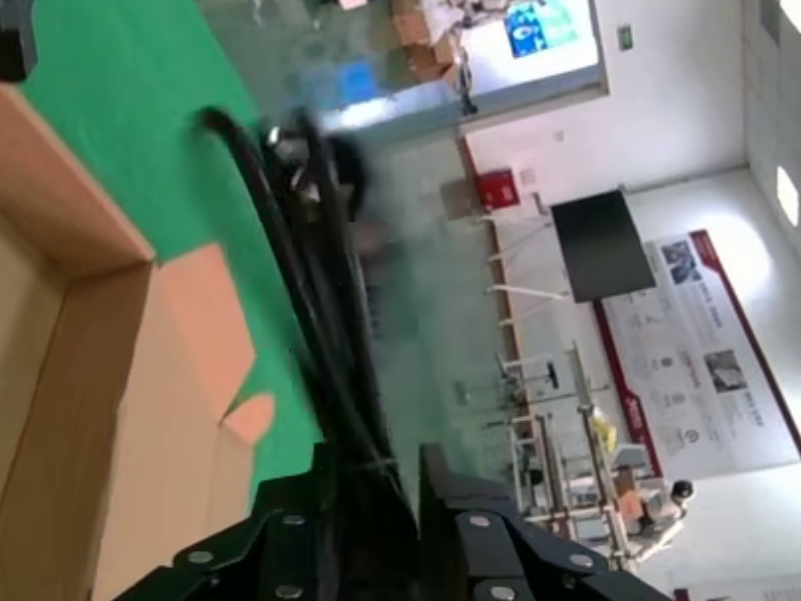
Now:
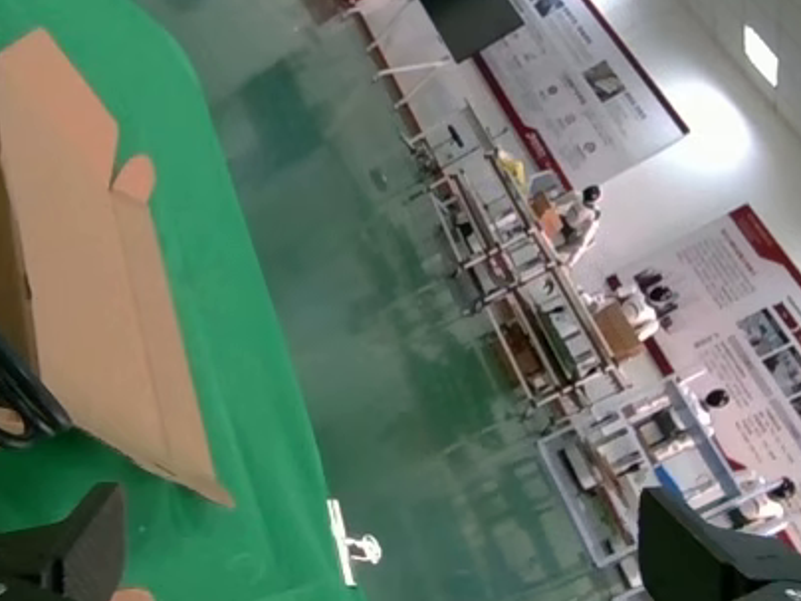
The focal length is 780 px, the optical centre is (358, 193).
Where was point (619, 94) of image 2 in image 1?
[738, 390]
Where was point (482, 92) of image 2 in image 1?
[593, 340]
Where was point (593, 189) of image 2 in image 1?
[686, 485]
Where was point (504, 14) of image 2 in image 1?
[637, 270]
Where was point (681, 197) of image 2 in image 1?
[782, 528]
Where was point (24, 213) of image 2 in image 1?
[121, 485]
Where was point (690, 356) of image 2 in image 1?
out of view
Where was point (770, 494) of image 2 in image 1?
out of view
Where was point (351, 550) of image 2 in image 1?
out of view
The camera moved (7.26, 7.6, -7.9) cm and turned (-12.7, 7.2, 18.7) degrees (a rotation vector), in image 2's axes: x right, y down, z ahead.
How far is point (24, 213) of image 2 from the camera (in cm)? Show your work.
Same point in image 1: (121, 485)
Lens distortion: small
With the camera's turn undone = (121, 485) rotated by (12.7, -7.2, -18.7) degrees = (108, 383)
Parallax in y = 383 − 213 = 170 px
Pixels from centre = 383 − 193 = 190 px
Depth = (focal length × move down − pixels from centre × move ahead) ÷ parallax = (780 × 7.6 − 190 × (-7.9)) ÷ 170 = (5928 − (-1501)) ÷ 170 = 7429 ÷ 170 = 43.7 cm
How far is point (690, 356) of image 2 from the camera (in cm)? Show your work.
Same point in image 1: out of view, so can't triangulate
Estimated depth ≈ 377.6 cm
